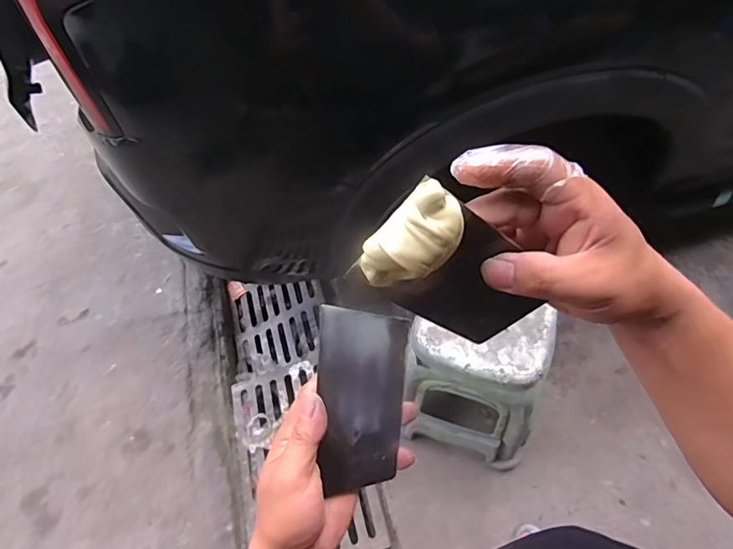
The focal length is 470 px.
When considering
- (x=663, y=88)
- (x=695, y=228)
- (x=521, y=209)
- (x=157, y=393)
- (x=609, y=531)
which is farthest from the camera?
(x=695, y=228)

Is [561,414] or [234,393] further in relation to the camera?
[234,393]

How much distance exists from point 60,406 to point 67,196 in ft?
3.676

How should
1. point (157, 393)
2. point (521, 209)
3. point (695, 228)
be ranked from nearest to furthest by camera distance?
point (521, 209)
point (157, 393)
point (695, 228)

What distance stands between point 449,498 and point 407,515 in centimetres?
12.8

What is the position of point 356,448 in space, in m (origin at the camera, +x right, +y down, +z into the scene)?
(-0.008, 0.128, 0.344)

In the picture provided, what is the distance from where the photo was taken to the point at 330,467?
0.332m

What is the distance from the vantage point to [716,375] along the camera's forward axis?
278 millimetres

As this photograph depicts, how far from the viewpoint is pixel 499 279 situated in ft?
0.844

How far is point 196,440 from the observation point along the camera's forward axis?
1.462 m

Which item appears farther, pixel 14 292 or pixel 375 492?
pixel 14 292

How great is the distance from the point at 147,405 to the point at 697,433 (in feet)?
5.003

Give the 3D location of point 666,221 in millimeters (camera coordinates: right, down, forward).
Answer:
(929, -165, 1446)

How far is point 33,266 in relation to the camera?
1762 millimetres

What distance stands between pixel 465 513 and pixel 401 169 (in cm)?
95.7

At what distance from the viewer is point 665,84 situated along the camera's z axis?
0.874m

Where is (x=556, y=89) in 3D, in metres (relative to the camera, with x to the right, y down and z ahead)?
(0.363, -0.355, 0.893)

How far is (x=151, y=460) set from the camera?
1380mm

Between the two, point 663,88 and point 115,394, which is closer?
point 663,88

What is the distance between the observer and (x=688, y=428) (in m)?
0.307

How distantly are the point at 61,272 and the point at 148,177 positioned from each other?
1057mm

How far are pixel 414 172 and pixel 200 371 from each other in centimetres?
102.2

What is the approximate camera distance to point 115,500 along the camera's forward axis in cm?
132.6
